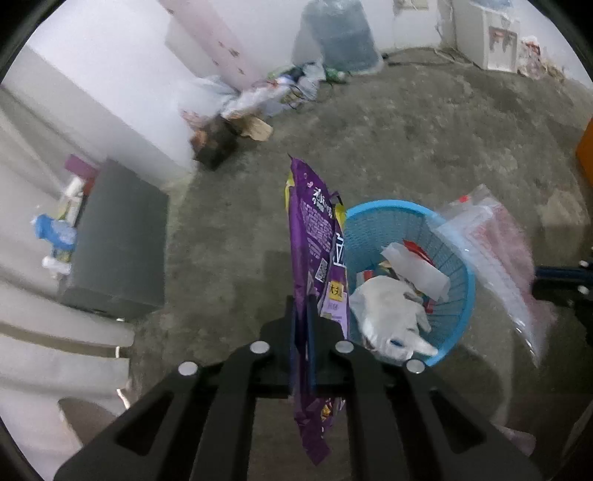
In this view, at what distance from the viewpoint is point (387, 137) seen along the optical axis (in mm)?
584

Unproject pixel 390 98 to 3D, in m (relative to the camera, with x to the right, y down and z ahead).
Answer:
(0.333, -0.535, 0.633)

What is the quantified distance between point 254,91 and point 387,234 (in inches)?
33.79

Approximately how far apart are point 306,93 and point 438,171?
58.8 centimetres

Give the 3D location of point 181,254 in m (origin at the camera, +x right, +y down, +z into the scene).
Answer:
(-0.435, 0.021, 0.780)

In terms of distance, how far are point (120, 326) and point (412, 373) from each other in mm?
1109

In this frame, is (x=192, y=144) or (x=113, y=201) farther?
(x=192, y=144)

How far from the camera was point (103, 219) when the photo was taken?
577mm

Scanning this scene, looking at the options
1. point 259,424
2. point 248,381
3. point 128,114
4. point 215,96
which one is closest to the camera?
point 248,381

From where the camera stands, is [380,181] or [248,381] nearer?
[248,381]

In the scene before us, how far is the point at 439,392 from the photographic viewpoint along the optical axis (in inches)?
2.01

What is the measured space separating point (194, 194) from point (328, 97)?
67.9cm

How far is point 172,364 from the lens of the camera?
634mm

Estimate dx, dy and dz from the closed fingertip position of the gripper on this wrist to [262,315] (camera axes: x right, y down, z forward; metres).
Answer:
(-0.088, 0.137, 0.434)

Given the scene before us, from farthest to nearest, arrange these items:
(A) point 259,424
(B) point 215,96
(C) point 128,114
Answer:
(B) point 215,96
(C) point 128,114
(A) point 259,424

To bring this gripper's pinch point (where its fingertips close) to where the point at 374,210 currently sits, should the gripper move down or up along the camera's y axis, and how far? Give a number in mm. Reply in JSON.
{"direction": "up", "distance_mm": 89}

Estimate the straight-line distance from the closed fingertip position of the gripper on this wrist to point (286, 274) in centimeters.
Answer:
44.6

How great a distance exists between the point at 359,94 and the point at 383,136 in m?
0.272

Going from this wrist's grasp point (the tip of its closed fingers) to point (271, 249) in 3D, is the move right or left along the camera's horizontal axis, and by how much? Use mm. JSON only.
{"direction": "left", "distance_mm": 68}

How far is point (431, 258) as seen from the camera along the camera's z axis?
1.016 ft

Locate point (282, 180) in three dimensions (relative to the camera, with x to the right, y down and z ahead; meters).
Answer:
(-0.045, -0.213, 0.687)

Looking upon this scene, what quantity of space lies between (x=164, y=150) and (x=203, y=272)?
577 mm

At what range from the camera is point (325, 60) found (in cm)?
72.5

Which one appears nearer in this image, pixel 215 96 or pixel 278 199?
pixel 278 199

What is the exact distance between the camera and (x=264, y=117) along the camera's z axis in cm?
82.6

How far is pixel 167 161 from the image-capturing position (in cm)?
84.5

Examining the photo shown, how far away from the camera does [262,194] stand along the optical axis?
70.1cm
